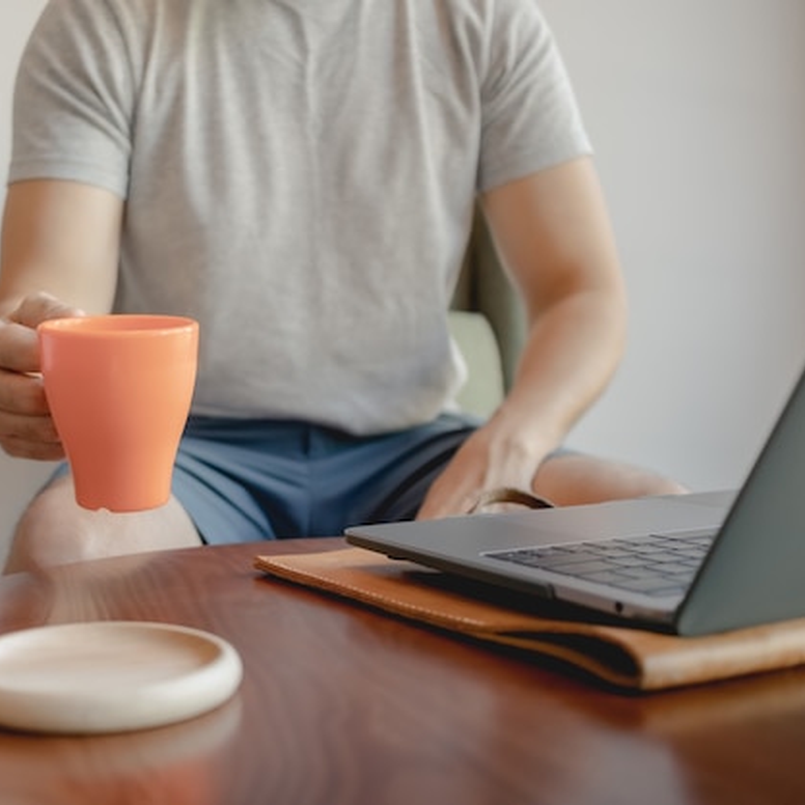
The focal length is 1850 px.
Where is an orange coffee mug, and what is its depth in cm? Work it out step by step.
Location: (120, 402)
Endpoints: (116, 315), (124, 510)
Size in the image = sqrt((124 - 116)^2 + (510 - 315)^2) = 195 px
True size: about 10.6 cm
Depth = focal length * true size / size in the image = 1850 * 10.6 / 195 = 100.6 cm
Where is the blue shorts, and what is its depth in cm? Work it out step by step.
Location: (305, 475)
Endpoints: (58, 471), (471, 433)
Size in the image = sqrt((471 - 58)^2 + (471 - 433)^2) = 415 px
True size: about 32.8 cm
Depth = focal length * true size / size in the image = 1850 * 32.8 / 415 = 146.2 cm
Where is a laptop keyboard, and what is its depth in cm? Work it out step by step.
Location: (624, 560)
Endpoints: (485, 555), (701, 560)
Size in the image = sqrt((701 - 485)^2 + (560 - 555)^2) = 216 px
True size: about 11.0 cm
Depth = focal length * true size / size in the image = 1850 * 11.0 / 216 = 94.2 cm
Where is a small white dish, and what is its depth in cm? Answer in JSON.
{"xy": [95, 676], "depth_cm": 83.5}
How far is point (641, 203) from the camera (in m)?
2.139
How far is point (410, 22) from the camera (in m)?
1.563
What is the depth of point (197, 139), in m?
1.535
